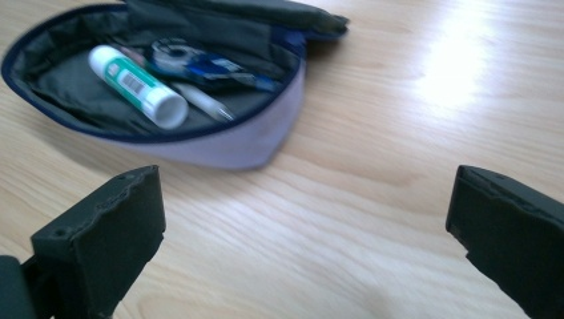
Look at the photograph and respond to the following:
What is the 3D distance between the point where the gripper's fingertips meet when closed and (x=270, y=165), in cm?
7.6

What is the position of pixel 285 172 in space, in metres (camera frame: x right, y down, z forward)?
(0.002, 0.008, 0.183)

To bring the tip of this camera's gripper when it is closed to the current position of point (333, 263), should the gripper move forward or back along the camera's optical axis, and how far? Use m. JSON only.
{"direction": "forward", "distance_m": 0.036}

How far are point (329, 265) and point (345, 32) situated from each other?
0.20 metres

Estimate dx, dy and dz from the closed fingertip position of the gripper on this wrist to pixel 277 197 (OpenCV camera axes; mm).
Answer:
(-11, 16, 61)

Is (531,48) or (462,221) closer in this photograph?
(462,221)

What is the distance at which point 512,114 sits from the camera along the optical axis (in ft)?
0.64

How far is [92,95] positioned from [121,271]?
0.669 feet

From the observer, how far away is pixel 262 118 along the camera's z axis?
0.586ft

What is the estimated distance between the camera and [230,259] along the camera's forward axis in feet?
0.50

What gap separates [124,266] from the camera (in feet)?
0.23

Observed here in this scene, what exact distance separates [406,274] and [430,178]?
61 mm

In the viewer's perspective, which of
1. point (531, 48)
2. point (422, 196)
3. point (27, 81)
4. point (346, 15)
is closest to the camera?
point (422, 196)

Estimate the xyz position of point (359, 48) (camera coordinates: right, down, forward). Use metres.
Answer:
(0.069, -0.097, 0.253)

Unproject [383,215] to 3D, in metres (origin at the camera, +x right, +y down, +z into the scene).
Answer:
(0.057, 0.032, 0.161)

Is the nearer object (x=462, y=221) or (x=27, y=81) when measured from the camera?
(x=462, y=221)

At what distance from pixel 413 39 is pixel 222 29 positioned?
166 mm

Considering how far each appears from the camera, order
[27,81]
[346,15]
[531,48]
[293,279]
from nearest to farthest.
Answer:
[293,279] < [27,81] < [531,48] < [346,15]

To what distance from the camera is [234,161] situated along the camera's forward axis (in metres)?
0.18

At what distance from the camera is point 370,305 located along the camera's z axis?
0.445 ft

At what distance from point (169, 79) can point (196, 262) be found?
13.5 centimetres

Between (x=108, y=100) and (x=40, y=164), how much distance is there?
2.51 inches

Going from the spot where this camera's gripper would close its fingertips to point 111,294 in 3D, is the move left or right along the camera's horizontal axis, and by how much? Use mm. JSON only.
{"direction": "left", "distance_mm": 47}

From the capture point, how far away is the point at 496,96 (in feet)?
0.68

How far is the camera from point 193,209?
0.566ft

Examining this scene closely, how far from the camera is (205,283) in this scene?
147 mm

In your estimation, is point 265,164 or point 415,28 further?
point 415,28
